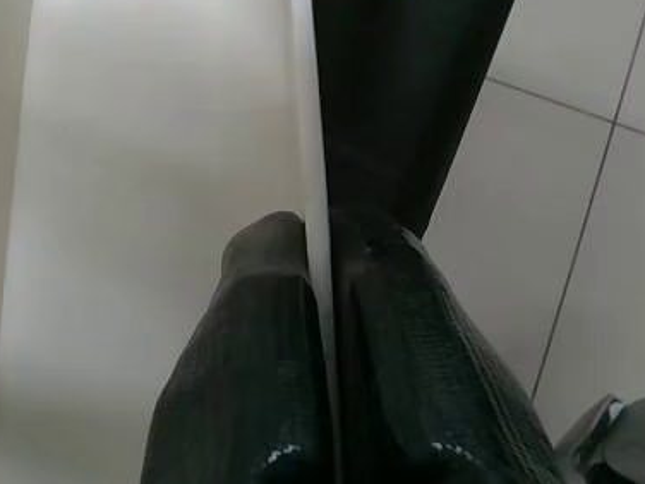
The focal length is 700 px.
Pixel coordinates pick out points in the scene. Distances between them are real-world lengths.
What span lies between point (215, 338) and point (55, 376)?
0.257 feet

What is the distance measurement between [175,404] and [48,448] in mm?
76

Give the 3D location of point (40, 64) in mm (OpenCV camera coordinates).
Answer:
(-68, -43, 162)

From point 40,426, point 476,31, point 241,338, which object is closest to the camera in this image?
point 241,338

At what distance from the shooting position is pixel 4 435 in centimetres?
12.9

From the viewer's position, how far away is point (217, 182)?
14.5cm

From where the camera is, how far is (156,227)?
0.467 feet

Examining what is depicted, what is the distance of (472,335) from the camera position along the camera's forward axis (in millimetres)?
67

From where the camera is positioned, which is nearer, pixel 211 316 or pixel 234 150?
pixel 211 316

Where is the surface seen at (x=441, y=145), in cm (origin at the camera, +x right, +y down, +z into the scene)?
(2.8, -2.3, 16.9)

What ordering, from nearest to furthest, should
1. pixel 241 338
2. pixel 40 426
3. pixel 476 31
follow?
pixel 241 338 < pixel 40 426 < pixel 476 31

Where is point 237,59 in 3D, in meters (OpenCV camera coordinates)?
(-0.019, -0.042, 0.158)

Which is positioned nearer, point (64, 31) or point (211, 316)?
point (211, 316)

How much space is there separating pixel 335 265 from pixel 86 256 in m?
0.081

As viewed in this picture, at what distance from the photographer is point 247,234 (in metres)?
0.087

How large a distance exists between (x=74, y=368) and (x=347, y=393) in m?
0.079

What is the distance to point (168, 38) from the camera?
161 mm

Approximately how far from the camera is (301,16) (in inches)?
4.40

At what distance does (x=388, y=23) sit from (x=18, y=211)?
0.101 m

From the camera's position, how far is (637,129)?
0.893m

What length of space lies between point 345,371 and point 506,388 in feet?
0.050

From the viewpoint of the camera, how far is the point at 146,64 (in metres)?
0.159
